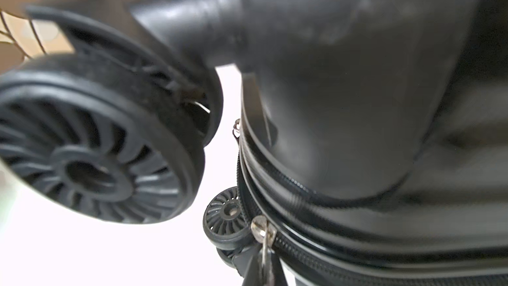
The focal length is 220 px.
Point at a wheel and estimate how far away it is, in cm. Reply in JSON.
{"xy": [224, 208], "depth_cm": 19.7}
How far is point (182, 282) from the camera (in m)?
0.196
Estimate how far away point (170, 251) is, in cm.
21.6
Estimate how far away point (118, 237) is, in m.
0.236
